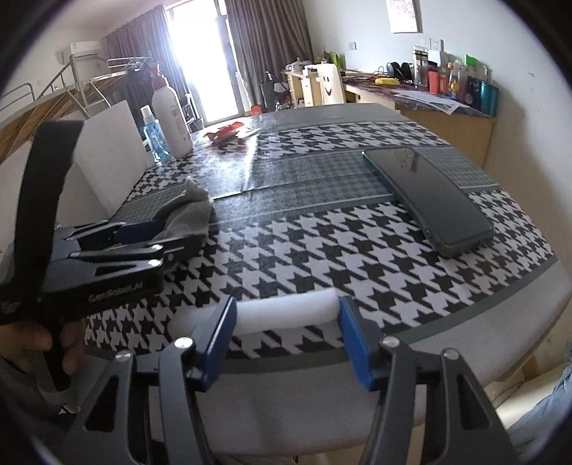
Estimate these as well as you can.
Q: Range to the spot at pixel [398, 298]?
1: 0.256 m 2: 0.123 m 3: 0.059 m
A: 2
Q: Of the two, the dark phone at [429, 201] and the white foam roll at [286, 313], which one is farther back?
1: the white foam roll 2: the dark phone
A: 2
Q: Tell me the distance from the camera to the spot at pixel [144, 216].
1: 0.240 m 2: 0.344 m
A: 1
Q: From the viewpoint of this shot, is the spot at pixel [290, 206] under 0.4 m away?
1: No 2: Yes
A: 2
